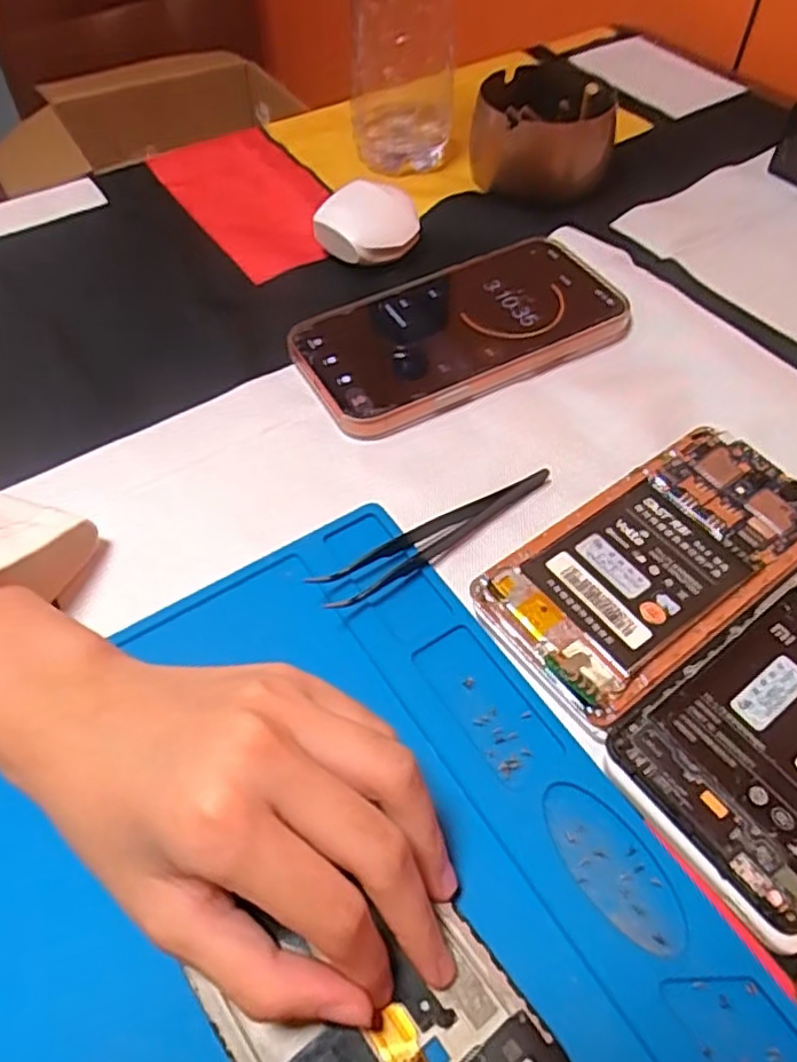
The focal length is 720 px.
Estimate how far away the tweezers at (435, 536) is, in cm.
29.4
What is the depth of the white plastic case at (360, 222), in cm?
40.9
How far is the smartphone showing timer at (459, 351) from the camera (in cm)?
36.8
